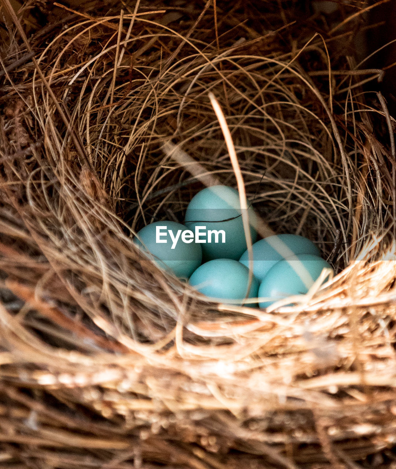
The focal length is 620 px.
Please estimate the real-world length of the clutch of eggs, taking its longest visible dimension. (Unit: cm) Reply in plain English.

5.3 cm.

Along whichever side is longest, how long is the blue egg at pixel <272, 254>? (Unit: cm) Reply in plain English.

It's about 2.0 cm long.

